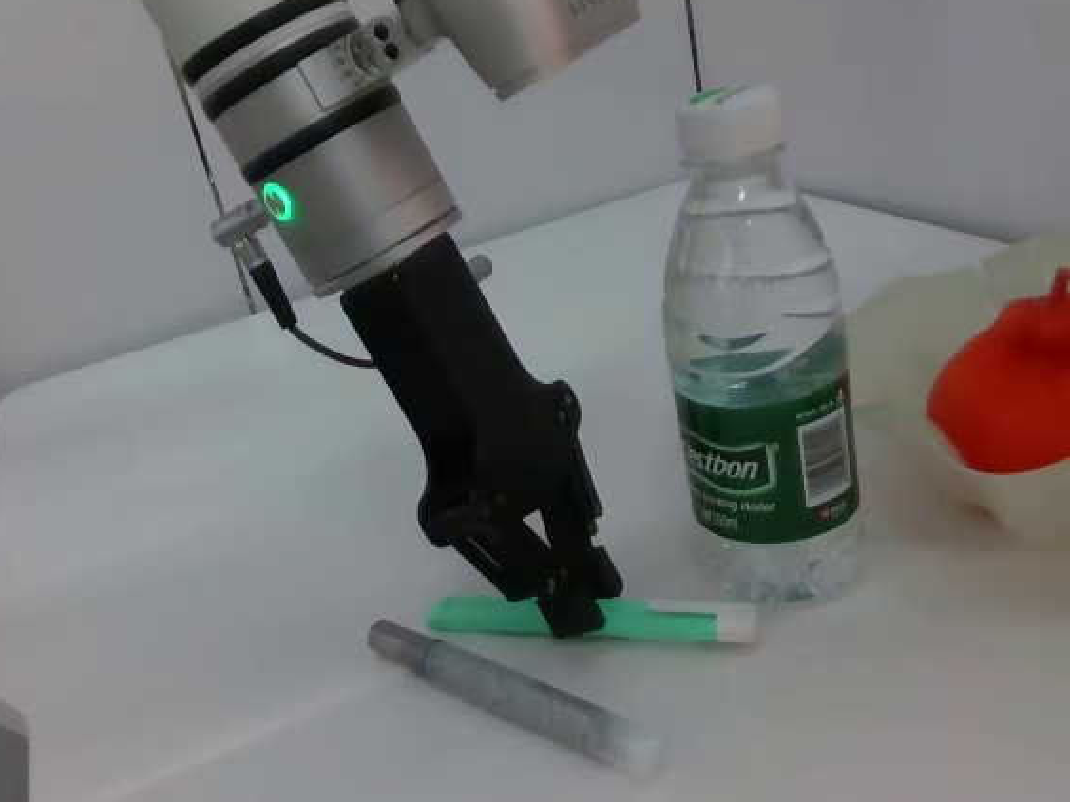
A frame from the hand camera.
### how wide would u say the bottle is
0.057 metres

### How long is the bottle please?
0.175 metres

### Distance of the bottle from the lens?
0.371 metres

